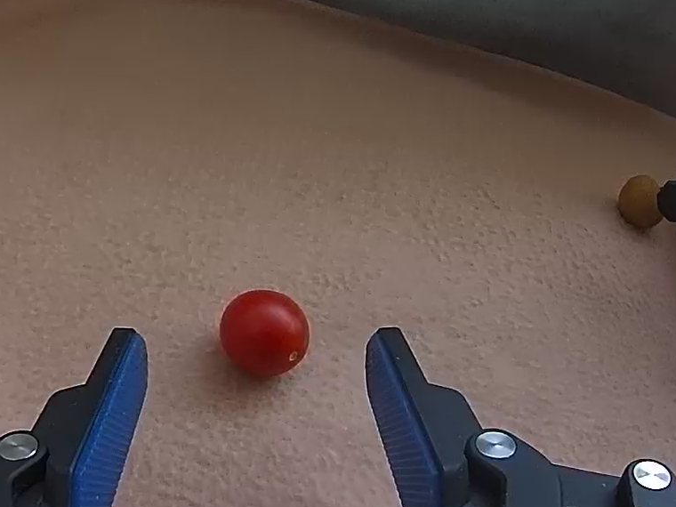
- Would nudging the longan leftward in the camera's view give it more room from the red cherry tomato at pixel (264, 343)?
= no
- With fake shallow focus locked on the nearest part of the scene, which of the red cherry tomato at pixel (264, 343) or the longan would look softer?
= the longan
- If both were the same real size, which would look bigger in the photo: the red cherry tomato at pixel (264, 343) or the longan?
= the red cherry tomato
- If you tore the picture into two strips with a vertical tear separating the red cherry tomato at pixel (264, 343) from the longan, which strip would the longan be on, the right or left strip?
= right
